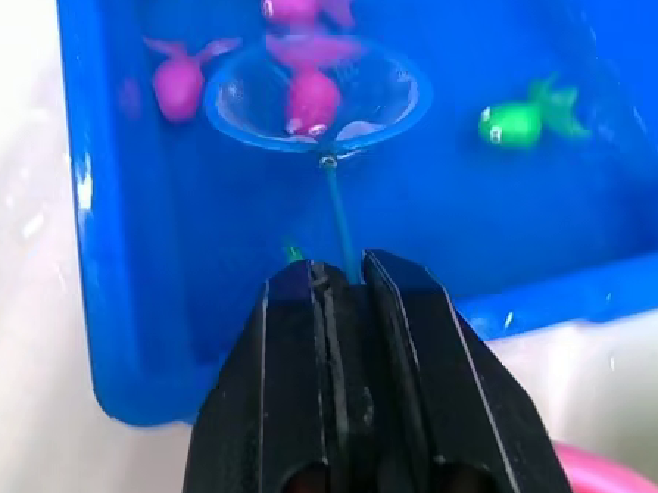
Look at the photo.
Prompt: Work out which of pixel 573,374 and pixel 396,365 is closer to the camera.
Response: pixel 396,365

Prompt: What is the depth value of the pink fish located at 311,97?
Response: 186 millimeters

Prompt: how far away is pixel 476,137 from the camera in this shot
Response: 209 millimeters

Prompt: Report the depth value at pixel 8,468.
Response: 187 millimeters

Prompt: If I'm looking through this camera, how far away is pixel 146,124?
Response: 194 millimeters

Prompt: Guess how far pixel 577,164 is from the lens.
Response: 206 millimeters

